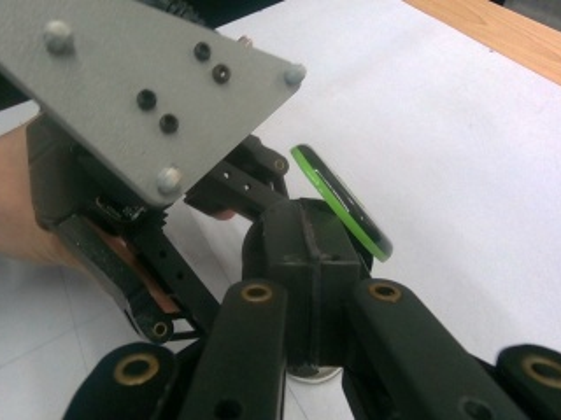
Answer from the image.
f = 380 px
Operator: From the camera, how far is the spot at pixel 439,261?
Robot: It's about 22.8 cm away.
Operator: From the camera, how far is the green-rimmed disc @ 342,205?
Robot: It's about 9.4 cm away.
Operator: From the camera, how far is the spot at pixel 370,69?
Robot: It's about 33.7 cm away.
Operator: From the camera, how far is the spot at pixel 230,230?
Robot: It's about 25.1 cm away.
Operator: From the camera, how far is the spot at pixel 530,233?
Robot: It's about 23.4 cm away.
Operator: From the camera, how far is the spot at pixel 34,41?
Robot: It's about 7.2 cm away.
